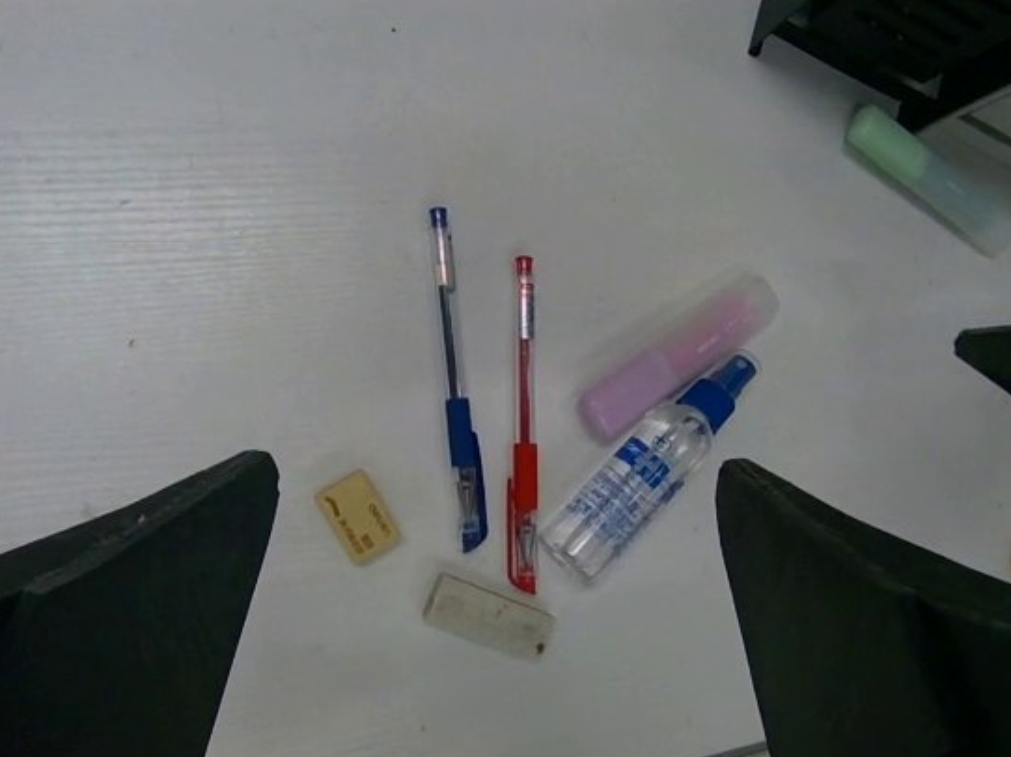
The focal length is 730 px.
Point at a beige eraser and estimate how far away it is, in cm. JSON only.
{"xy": [359, 515], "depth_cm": 28.9}
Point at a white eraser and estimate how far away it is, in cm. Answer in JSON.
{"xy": [487, 614], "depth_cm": 30.2}
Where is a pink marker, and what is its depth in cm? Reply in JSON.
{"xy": [676, 357], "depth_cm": 33.4}
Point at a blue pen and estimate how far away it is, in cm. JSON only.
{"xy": [454, 375], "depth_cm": 31.2}
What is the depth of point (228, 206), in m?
0.294
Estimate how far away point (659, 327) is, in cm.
34.7
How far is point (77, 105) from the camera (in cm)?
28.1
